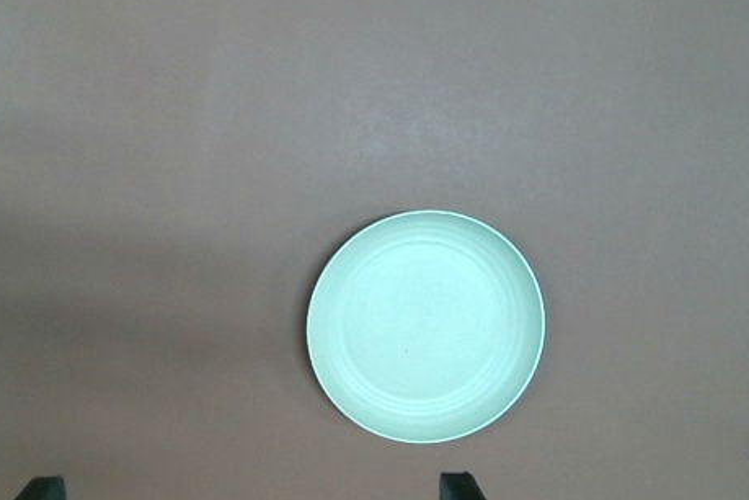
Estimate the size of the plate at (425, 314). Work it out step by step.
Physical span: about 22.5 cm
Edges: (307, 326), (544, 326)
Apparent span = 544 - 307 = 237 px
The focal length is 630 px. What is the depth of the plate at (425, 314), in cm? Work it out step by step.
Depth = focal length * physical span / apparent span = 630 * 22.5 / 237 = 59.8 cm
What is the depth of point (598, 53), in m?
0.58
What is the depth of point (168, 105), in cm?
58.9
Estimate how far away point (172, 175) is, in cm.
59.7
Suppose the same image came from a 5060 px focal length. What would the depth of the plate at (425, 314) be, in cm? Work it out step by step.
Depth = focal length * physical span / apparent span = 5060 * 22.5 / 237 = 480.4 cm
